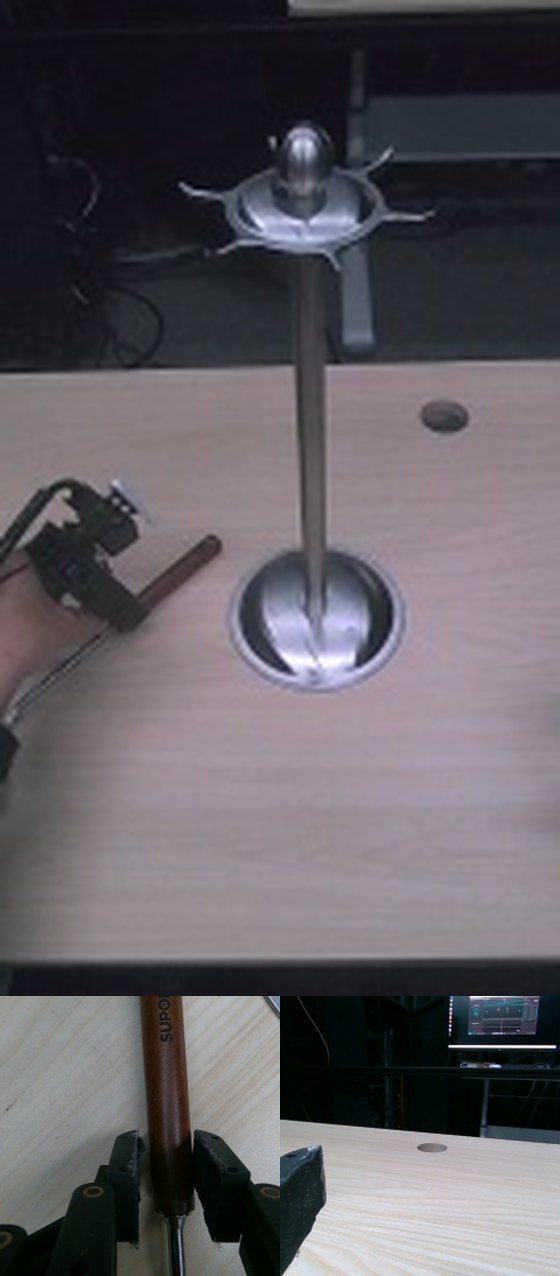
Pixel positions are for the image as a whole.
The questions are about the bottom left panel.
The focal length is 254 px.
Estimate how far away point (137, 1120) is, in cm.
11.7
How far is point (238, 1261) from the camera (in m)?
0.12
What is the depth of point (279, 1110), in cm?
11.8
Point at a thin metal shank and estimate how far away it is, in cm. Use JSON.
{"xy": [177, 1246], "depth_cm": 9.0}
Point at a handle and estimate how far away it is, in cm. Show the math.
Position in the image: (170, 1101)
Edge pixels: (147, 1107), (188, 1104)
Span in pixels = sqrt((188 - 147)^2 + (1107 - 1104)^2) = 41 px
Real span: about 1.5 cm
Depth = focal length * real span / span in pixels = 254 * 1.5 / 41 = 9.3 cm
